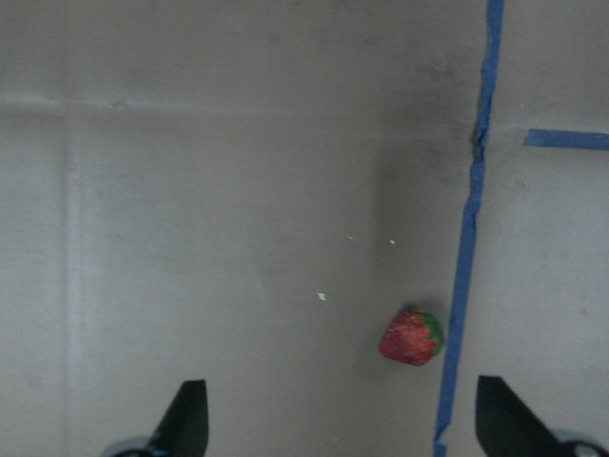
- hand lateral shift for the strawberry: 52 mm right.
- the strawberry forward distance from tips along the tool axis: 107 mm.
